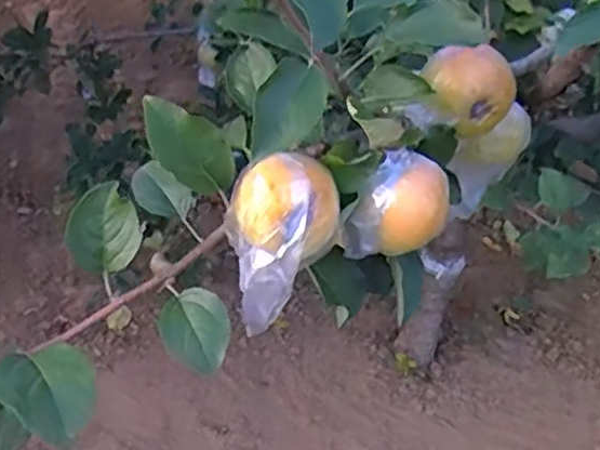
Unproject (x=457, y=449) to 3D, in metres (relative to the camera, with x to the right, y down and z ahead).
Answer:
(0.352, 0.500, 1.555)

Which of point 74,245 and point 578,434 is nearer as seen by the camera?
point 74,245

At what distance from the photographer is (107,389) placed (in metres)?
1.618

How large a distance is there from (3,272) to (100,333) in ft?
1.067

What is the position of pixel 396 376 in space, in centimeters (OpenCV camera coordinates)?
(22.9, 36.2, 166.0)

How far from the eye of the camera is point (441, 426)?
159.1 centimetres

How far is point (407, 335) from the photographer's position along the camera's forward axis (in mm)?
1668

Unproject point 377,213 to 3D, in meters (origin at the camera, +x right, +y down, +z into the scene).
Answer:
(0.043, -0.006, 0.390)

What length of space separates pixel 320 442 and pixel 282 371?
20.6 centimetres

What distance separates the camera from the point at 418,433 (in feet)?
5.191

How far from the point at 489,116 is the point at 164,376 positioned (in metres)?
1.338

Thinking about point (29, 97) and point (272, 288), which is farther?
point (29, 97)

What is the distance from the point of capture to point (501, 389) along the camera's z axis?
164.6 centimetres

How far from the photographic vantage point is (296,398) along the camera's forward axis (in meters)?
1.650

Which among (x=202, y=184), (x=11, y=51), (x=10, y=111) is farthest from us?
(x=10, y=111)

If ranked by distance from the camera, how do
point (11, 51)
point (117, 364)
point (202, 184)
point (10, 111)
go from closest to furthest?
point (202, 184), point (11, 51), point (117, 364), point (10, 111)

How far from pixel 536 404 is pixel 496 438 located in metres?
0.140

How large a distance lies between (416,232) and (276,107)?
0.113 metres

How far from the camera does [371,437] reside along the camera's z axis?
1.579m

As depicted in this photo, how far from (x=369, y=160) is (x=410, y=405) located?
1.342 metres

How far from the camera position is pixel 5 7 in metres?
2.462

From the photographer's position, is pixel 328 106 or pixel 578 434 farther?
pixel 578 434

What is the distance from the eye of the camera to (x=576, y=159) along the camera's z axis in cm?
113.6
